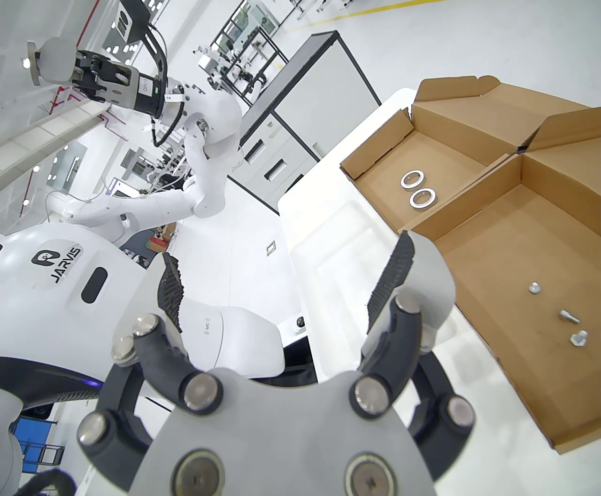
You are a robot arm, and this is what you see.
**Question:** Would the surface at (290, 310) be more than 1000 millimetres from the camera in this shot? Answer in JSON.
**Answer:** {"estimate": true}

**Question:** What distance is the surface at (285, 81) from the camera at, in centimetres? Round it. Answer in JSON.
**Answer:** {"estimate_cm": 91}

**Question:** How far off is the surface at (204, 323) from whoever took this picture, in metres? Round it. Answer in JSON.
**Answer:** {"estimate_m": 0.49}

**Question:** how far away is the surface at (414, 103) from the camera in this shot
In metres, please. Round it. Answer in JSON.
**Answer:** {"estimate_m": 0.54}

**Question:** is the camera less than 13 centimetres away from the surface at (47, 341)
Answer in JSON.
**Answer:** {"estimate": false}

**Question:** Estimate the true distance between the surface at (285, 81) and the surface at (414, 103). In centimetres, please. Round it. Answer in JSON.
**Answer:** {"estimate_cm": 58}

